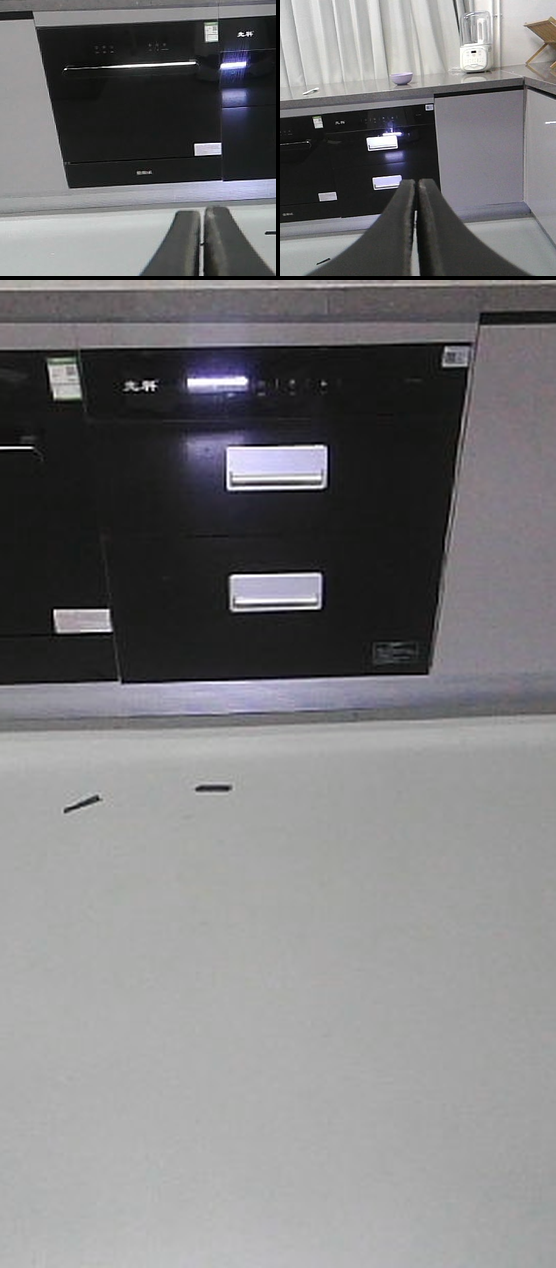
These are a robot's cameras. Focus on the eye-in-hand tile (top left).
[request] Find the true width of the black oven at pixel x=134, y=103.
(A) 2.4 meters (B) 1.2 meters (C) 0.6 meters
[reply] C
